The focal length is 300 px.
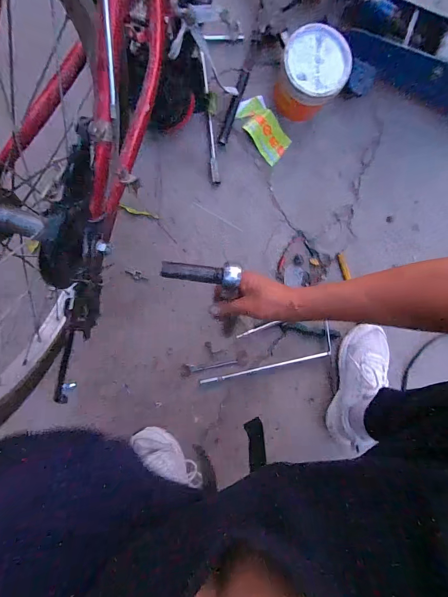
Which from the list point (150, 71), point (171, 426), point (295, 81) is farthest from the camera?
point (171, 426)

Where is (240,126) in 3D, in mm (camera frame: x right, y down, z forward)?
(33, -354, 620)

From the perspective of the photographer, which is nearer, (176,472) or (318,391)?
(176,472)

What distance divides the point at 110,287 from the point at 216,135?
37.6 centimetres

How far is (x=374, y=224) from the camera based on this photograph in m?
0.67

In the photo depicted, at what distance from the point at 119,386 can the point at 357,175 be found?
0.68m

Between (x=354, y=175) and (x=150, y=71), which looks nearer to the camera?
(x=150, y=71)

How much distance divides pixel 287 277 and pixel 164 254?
272mm

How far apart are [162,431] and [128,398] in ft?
0.33

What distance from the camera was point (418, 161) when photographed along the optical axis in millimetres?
680

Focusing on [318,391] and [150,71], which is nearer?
[150,71]

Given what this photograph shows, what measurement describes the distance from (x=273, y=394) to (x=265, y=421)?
0.06 m

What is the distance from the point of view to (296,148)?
25.34 inches

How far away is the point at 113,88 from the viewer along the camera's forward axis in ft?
0.80

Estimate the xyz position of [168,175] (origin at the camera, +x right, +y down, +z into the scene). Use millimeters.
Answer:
(-114, -254, 623)

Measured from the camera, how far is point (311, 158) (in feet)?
2.14

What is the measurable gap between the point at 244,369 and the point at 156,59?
0.54 m

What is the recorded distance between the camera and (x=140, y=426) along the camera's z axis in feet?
2.06

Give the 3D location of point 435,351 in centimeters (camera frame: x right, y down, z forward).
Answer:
(43.5, 10.9, 62.0)

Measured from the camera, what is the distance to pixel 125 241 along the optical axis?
600 millimetres

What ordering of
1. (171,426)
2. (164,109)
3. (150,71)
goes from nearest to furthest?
(150,71) < (164,109) < (171,426)

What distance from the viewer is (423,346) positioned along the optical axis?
648 millimetres

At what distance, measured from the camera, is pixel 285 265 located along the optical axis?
66.6cm
